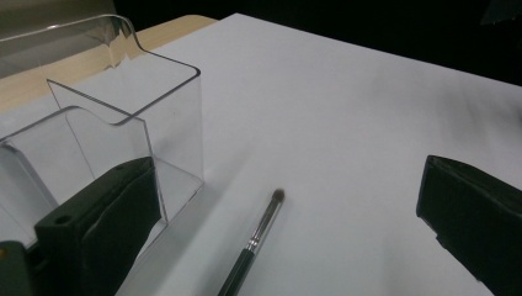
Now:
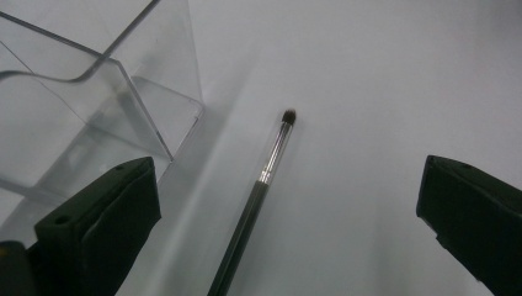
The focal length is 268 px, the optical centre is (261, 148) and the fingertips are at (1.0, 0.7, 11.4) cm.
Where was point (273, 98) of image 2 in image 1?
[265, 179]
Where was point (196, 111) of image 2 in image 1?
[196, 186]
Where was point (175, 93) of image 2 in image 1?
[181, 170]
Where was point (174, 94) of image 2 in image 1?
[179, 171]
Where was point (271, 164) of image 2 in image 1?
[259, 234]
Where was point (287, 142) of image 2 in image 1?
[276, 216]
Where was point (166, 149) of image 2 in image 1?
[164, 212]
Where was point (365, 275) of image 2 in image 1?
out of view
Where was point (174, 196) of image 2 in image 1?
[162, 260]
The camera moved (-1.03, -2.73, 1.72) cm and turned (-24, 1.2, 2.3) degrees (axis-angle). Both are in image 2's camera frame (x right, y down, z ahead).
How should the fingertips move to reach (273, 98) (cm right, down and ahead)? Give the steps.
In image 1: (265, 179)
Lens distortion: small
Corrected for the turn = (265, 179) rotated by (24, -1.2, -2.3) degrees = (258, 64)
Shift in y = 64 - 98 = -34 px
Pixels from centre = 64 - 148 = -84 px
Depth = (focal length * move down - pixels from centre * move ahead) / shift = (268 * (-2.73) - (-84) * 1.72) / (-34) = (-731.64 - (-144.48)) / (-34) = -587.16 / (-34) = 17.3 cm
Right of the camera = (x - centre x) * depth / focal length = (273 - 261) * 17.3 / 268 = 0.8 cm
Down from the camera = (y - centre y) * depth / focal length = (98 - 148) * 17.3 / 268 = -3.2 cm
From the fingertips = (right, down, depth) - fingertips = (0.8, -3.2, 17.3) - (1.0, 0.7, 11.4) = (-0.2, -3.9, 5.9) cm
Would closing now pinch that exact spot? no
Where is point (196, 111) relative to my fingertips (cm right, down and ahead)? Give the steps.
In image 1: (196, 186)
Lens distortion: small
Corrected for the turn = (196, 186) rotated by (24, -1.2, -2.3) degrees = (187, 74)
Shift in y = 74 - 111 = -37 px
Pixels from centre = 74 - 148 = -74 px
Depth = (focal length * move down - pixels from centre * move ahead) / shift = (268 * (-2.73) - (-74) * 1.72) / (-37) = (-731.64 - (-127.28)) / (-37) = -604.36 / (-37) = 16.3 cm
Right of the camera = (x - centre x) * depth / focal length = (196 - 261) * 16.3 / 268 = -4.0 cm
Down from the camera = (y - centre y) * depth / focal length = (111 - 148) * 16.3 / 268 = -2.3 cm
From the fingertips = (right, down, depth) - fingertips = (-4.0, -2.3, 16.3) - (1.0, 0.7, 11.4) = (-5.0, -3.0, 4.9) cm
Would closing now pinch that exact spot? no
